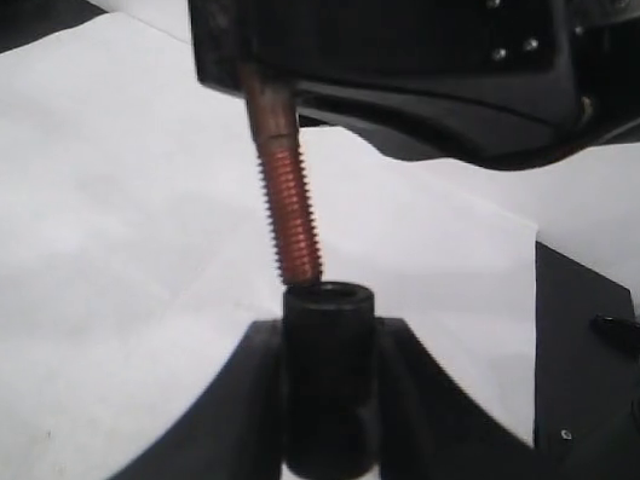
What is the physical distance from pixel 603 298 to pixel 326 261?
315mm

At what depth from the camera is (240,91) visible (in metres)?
0.137

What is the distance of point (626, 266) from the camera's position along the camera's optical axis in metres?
0.668

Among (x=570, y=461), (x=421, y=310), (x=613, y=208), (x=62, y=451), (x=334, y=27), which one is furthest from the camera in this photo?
(x=613, y=208)

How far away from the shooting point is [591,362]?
1.817 feet

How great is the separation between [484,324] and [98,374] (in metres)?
0.331

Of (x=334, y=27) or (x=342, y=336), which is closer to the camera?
(x=342, y=336)

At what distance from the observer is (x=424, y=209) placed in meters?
0.648

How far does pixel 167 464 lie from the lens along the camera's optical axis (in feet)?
0.235

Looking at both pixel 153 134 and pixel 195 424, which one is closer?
pixel 195 424

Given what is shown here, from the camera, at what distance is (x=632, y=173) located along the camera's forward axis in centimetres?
61.0

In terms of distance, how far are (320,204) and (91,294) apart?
0.239 meters

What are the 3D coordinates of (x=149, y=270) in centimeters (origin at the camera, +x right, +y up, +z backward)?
(-12.9, -2.3, -45.6)

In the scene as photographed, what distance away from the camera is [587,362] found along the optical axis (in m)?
0.552

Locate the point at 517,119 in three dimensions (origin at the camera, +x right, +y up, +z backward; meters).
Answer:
(0.048, 0.029, -0.143)

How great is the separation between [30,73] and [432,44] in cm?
54.3

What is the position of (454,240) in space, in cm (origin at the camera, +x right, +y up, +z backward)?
(14.1, 0.0, -62.8)

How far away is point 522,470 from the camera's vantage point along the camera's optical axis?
69 mm

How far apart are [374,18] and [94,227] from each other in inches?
15.16

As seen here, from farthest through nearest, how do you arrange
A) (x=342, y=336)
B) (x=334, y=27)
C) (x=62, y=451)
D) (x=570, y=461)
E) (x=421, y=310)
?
(x=421, y=310), (x=570, y=461), (x=62, y=451), (x=334, y=27), (x=342, y=336)

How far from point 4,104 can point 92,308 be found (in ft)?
0.767

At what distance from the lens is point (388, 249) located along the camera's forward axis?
22.71 inches

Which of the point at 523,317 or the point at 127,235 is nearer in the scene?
the point at 127,235
